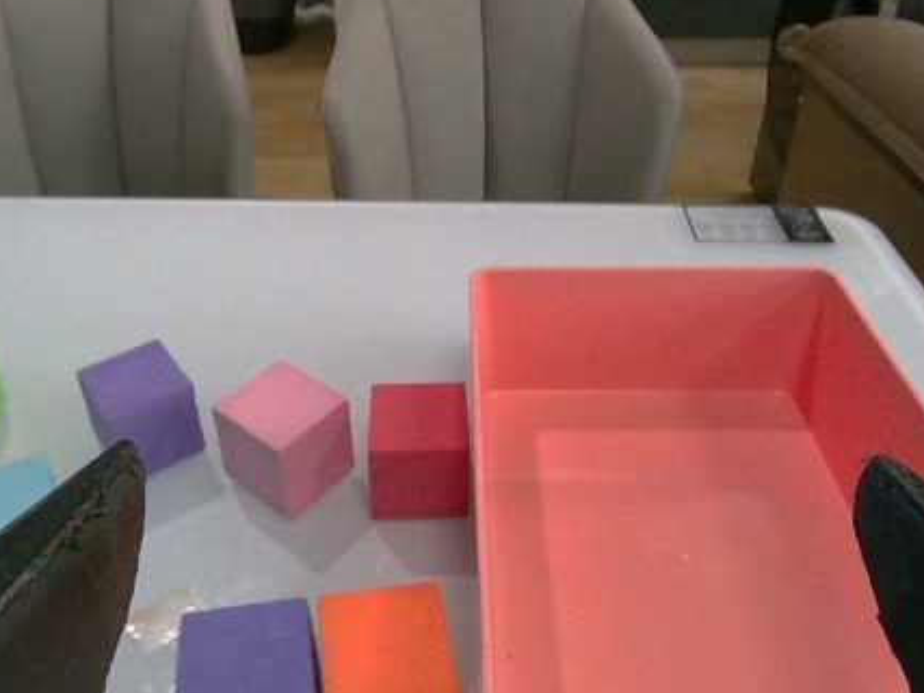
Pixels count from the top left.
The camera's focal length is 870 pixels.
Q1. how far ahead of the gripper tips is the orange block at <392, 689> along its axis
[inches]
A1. Around 6.3 inches forward.

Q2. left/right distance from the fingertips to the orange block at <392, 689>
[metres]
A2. Approximately 0.024 metres to the left.

